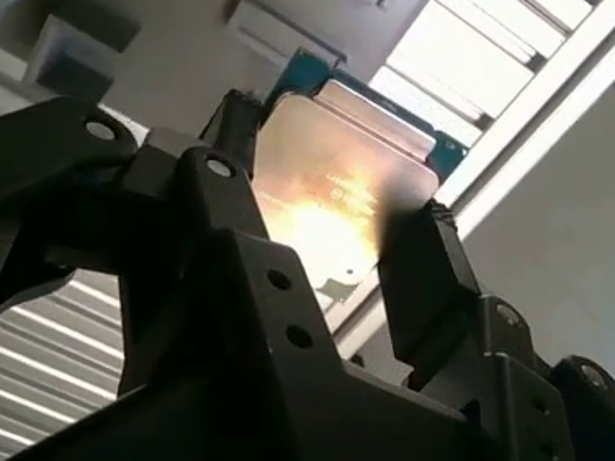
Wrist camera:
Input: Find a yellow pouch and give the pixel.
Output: There isn't a yellow pouch in this view.
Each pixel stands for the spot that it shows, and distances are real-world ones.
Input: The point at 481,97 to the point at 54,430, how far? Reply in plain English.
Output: They're about 37.6 centimetres apart.
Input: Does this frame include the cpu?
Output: Yes
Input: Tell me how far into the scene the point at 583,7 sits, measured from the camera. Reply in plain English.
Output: I'd estimate 30.6 centimetres.
